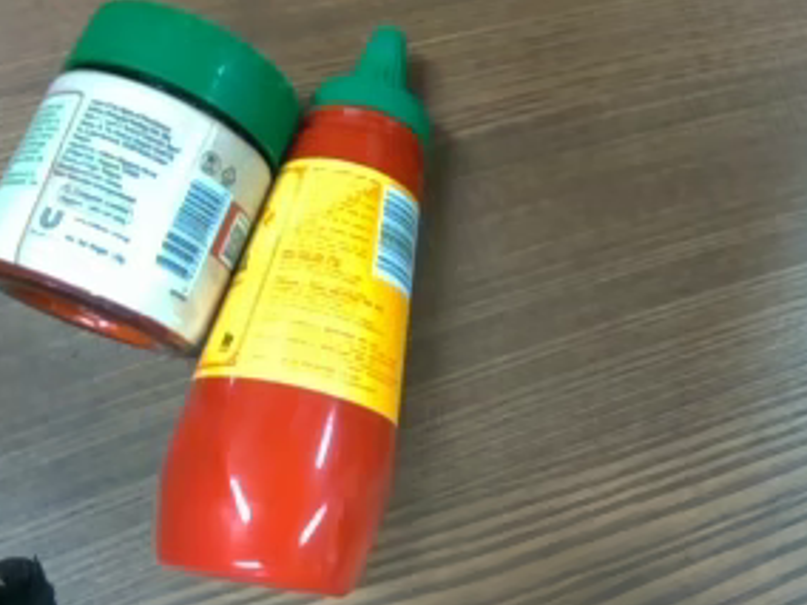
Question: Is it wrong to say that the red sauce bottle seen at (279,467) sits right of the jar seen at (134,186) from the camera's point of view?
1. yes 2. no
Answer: 2.

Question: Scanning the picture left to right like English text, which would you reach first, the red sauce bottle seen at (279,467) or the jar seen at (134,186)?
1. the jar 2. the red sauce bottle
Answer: 1.

